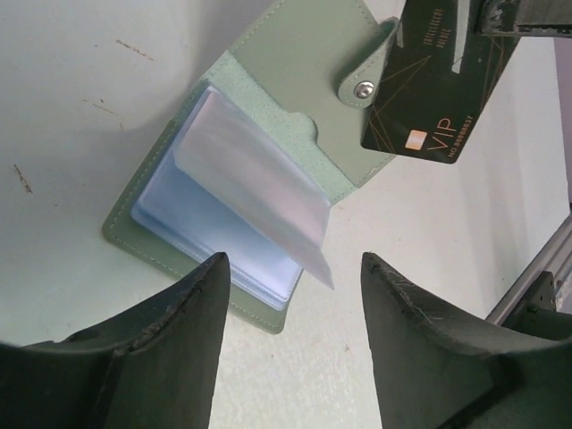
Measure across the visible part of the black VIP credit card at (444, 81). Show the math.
True size: about 5.3 cm
Edge pixels: (387, 62), (489, 96)
Size in the image = sqrt((489 - 387)^2 + (96 - 62)^2) = 108 px
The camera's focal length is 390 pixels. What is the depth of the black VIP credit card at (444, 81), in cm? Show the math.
Distance from the camera = focal length * true size / size in the image = 390 * 5.3 / 108 = 19.1 cm
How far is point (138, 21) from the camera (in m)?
0.159
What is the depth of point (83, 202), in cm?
14.6
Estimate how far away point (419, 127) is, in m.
0.197
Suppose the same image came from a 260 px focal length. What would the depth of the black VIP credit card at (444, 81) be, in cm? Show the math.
Distance from the camera = focal length * true size / size in the image = 260 * 5.3 / 108 = 12.8 cm
